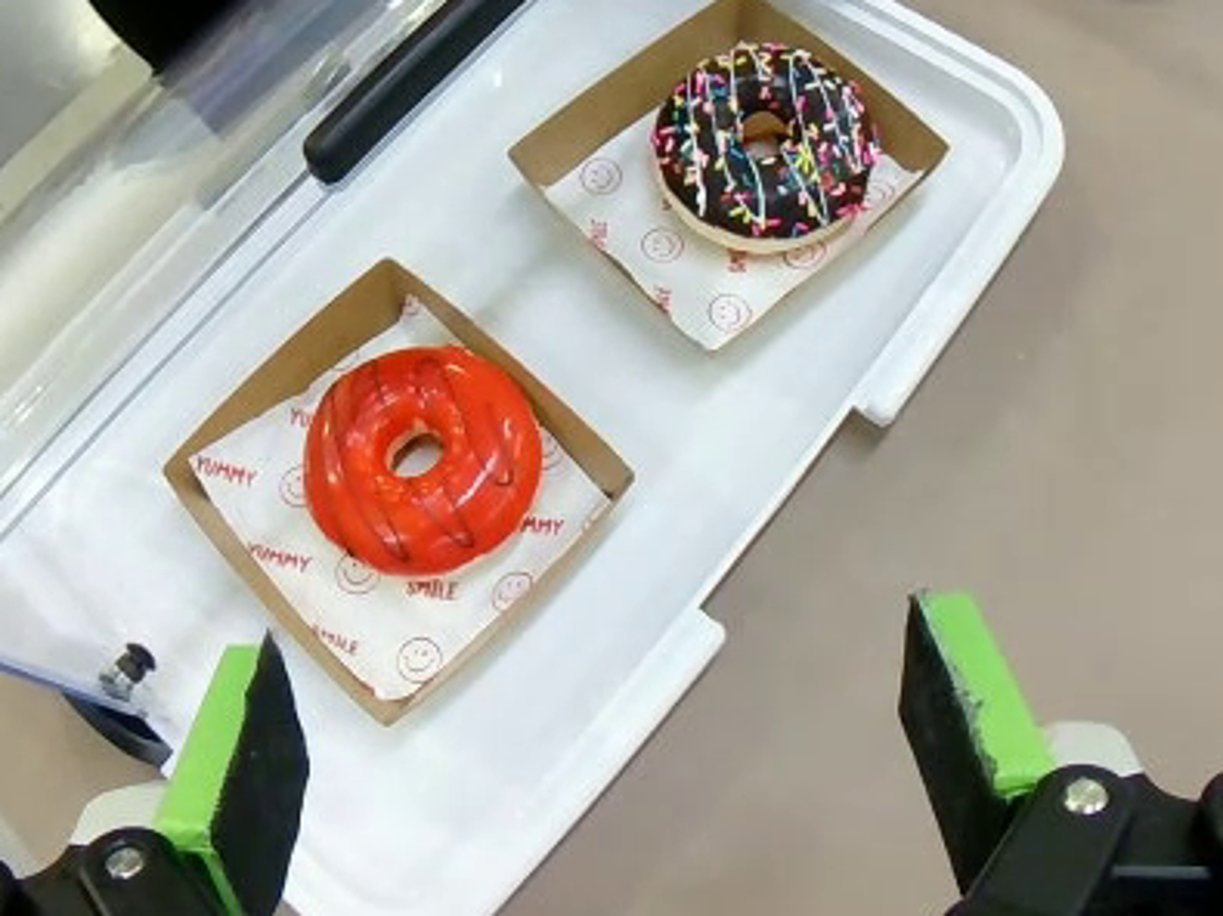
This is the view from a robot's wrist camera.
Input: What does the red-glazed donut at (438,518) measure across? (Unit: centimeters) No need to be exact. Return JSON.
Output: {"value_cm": 9}
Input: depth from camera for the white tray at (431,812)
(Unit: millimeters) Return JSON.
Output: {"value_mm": 380}
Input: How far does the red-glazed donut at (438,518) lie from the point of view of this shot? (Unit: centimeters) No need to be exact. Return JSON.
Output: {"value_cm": 40}
